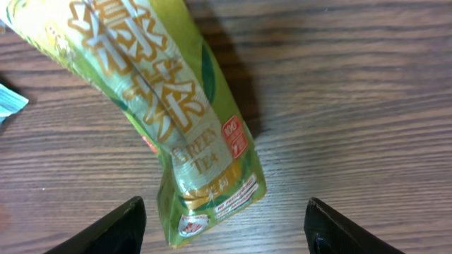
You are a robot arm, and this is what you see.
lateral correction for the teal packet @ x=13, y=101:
Left
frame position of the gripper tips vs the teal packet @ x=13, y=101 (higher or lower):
Lower
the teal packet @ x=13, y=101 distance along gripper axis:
2.0 in
